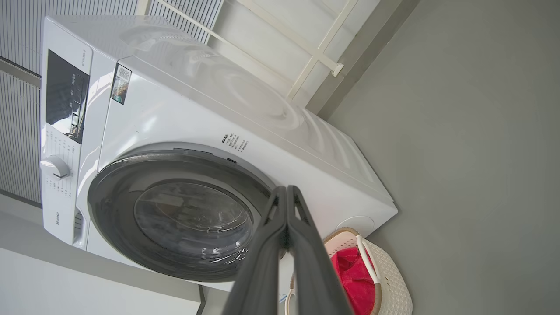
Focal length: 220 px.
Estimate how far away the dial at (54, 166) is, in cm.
47.5
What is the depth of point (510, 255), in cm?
32.6
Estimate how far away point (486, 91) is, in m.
0.47
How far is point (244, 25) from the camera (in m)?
1.05
